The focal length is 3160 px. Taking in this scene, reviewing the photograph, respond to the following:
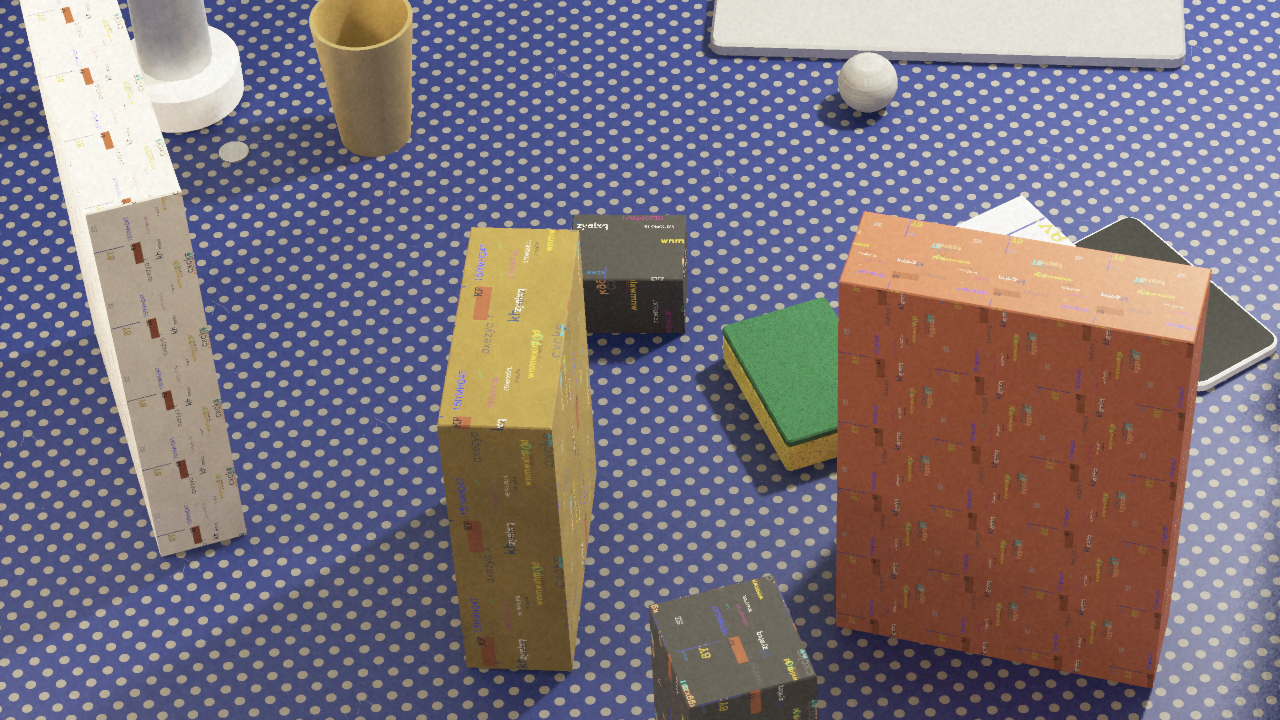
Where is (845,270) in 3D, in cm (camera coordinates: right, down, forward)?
(10.9, -4.8, 168.0)

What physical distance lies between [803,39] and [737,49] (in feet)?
0.155

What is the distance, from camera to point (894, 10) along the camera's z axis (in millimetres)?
2259

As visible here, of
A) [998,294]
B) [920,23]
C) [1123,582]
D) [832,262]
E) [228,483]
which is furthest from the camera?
[920,23]

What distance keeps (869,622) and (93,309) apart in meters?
0.530

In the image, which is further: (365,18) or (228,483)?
(365,18)

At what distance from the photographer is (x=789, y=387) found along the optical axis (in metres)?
1.977

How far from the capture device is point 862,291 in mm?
1674

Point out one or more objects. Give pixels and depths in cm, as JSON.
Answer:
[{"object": "ball", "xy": [867, 82], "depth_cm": 217.1}, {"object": "box", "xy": [634, 272], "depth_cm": 202.6}]

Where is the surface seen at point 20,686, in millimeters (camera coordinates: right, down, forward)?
(-366, 193, 1869)

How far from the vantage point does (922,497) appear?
1775 mm

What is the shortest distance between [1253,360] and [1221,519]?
0.441 ft

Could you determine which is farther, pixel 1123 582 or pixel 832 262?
pixel 832 262

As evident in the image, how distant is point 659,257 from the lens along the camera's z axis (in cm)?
203.5

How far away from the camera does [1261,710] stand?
5.973 ft

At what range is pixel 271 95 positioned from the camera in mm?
2239

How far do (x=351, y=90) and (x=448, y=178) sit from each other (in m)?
0.091

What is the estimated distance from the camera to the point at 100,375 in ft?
6.721
